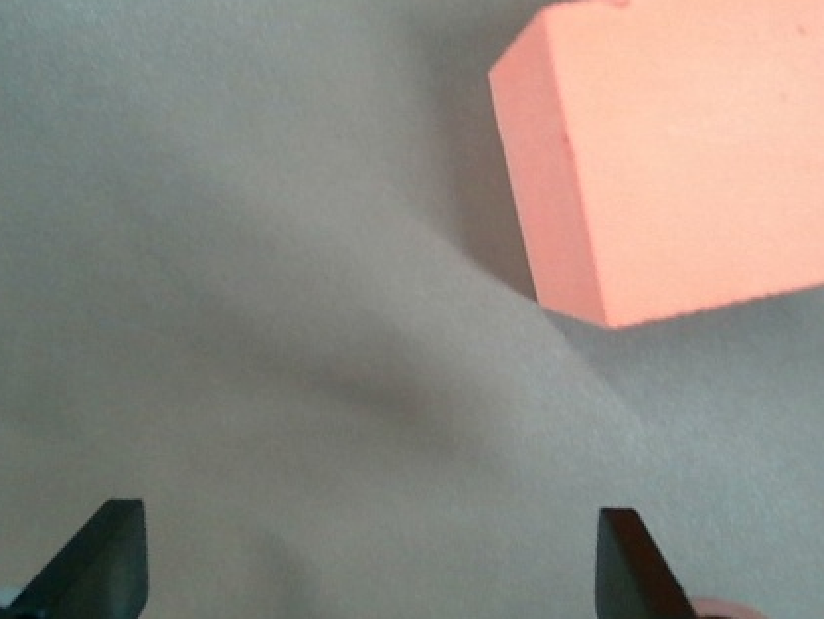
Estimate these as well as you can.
Please give the three-axis offset from the jaws to the pink block near 684,119.
A) 6.0 cm to the left, 8.9 cm up, 1.3 cm back
B) 6.0 cm to the right, 8.9 cm down, 1.3 cm back
C) 6.0 cm to the left, 8.9 cm down, 1.3 cm back
D) 6.0 cm to the right, 8.9 cm up, 1.3 cm back
Answer: D
